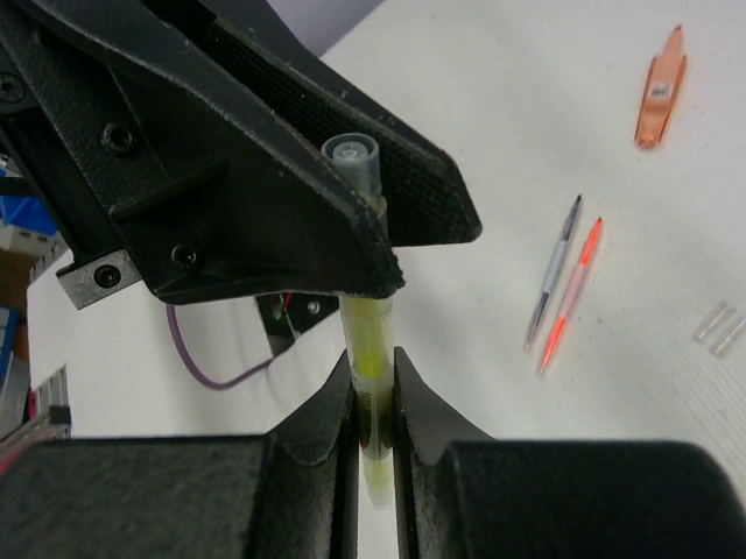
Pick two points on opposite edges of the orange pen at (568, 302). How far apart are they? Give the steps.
True span ~ 14.2 cm
Edges: (541, 373), (602, 218)
Span in pixels = sqrt((602 - 541)**2 + (373 - 218)**2) = 167 px
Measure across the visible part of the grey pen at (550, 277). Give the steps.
True span ~ 14.2 cm
Edges: (526, 347), (581, 194)
Span in pixels = sqrt((581 - 526)**2 + (347 - 194)**2) = 163 px
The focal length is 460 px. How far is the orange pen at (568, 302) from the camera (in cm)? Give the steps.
Depth = focal length * true span / span in pixels = 460 * 14.2 / 167 = 39.1 cm
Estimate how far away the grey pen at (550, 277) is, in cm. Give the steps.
Depth = focal length * true span / span in pixels = 460 * 14.2 / 163 = 40.1 cm
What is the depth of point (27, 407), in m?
1.935
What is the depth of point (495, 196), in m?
0.444
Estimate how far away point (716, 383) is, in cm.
32.5
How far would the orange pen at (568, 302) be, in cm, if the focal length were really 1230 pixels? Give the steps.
Depth = focal length * true span / span in pixels = 1230 * 14.2 / 167 = 104.6 cm
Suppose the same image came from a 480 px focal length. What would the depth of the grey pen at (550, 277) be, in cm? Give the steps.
Depth = focal length * true span / span in pixels = 480 * 14.2 / 163 = 41.8 cm
